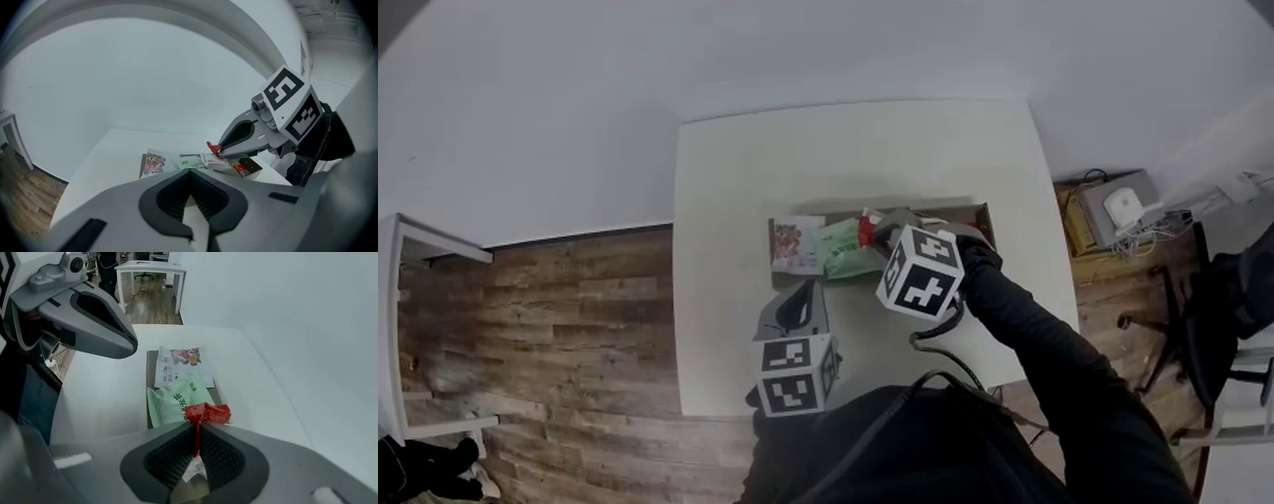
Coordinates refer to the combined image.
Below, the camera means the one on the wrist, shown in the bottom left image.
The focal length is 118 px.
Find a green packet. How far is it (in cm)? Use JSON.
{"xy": [175, 399], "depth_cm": 16.2}
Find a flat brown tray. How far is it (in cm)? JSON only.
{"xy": [149, 370], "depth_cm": 19.1}
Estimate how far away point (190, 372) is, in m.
0.201
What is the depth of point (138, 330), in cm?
35.9
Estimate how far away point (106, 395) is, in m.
0.205
